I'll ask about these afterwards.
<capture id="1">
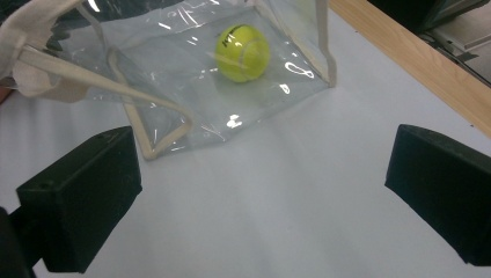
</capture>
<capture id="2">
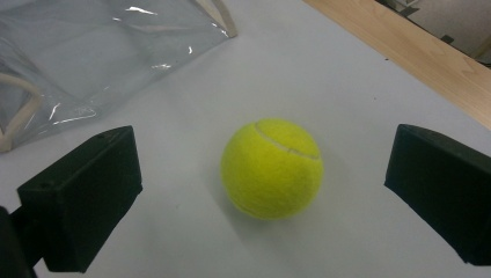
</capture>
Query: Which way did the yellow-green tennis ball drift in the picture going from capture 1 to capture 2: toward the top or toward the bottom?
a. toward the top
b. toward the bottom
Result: b
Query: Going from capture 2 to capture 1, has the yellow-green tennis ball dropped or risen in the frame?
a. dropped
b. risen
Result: b
